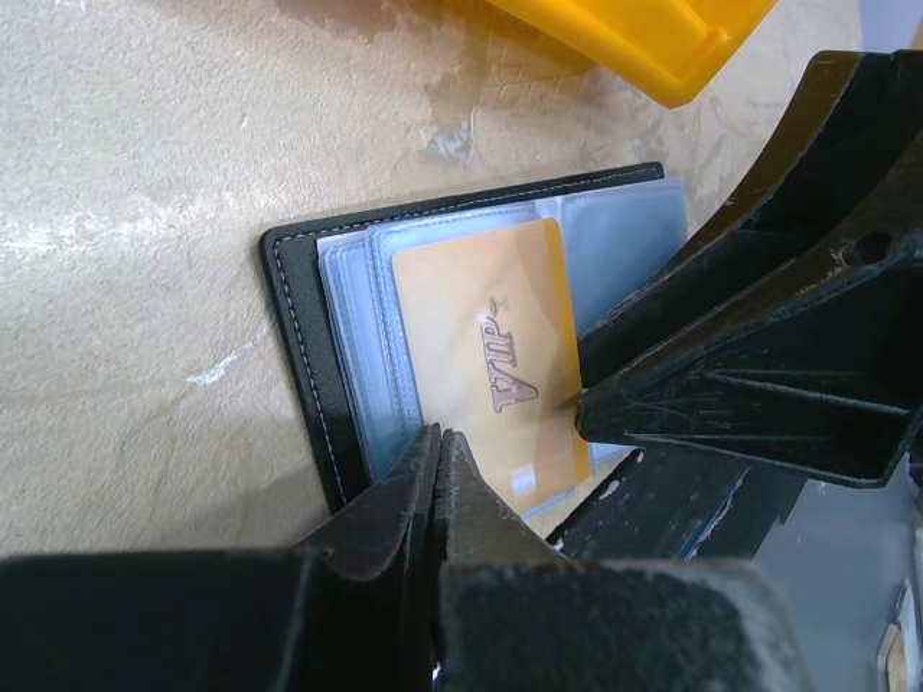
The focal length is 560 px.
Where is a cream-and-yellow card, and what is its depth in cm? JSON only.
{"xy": [485, 296], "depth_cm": 15.4}
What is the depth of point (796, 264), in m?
0.134
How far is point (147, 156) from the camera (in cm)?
11.5
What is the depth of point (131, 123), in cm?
11.3
